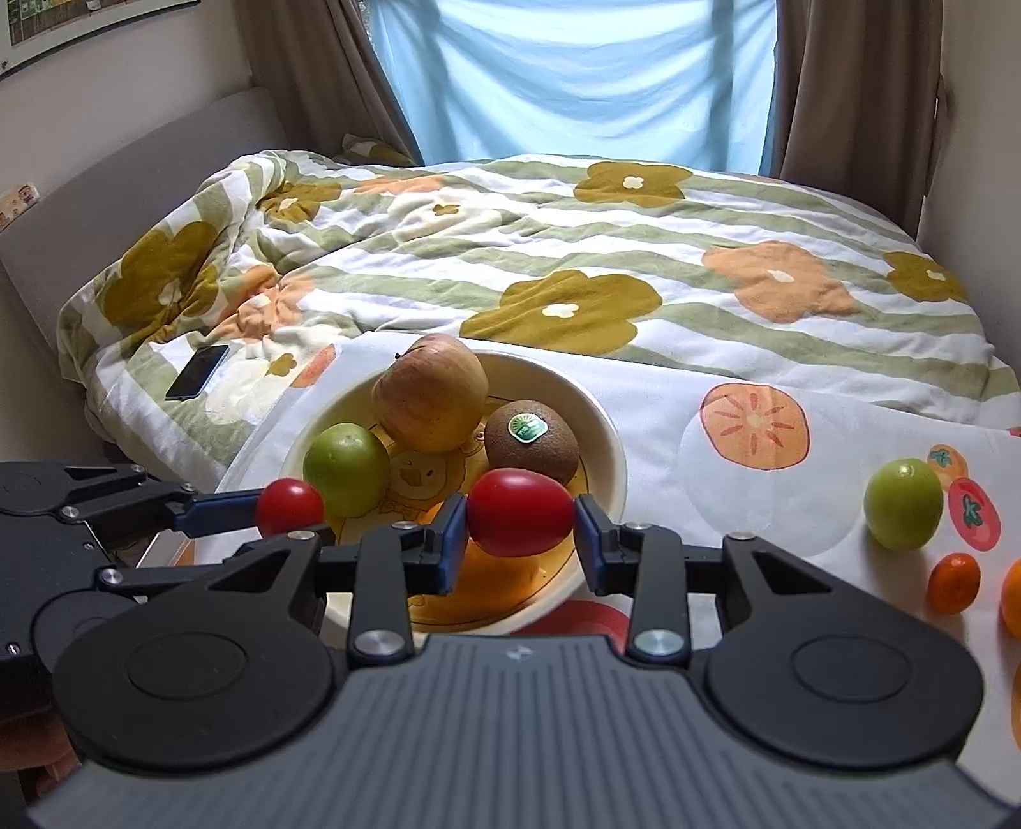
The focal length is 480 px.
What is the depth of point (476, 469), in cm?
28.5
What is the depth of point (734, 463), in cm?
27.5
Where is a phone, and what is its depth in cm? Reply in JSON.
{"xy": [193, 378], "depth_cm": 67.9}
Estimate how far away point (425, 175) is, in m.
1.201
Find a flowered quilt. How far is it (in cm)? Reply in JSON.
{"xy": [750, 277], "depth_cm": 72.9}
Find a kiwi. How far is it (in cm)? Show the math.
Pixel: (551, 453)
Endpoints: (485, 427), (578, 449)
Span in pixels = √((578 - 485)² + (449 - 427)²) = 96 px
Real span ≈ 5.4 cm
Distance = focal length · real span / span in pixels = 480 · 5.4 / 96 = 27.0 cm
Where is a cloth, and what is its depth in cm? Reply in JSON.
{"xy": [856, 64], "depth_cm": 79.0}
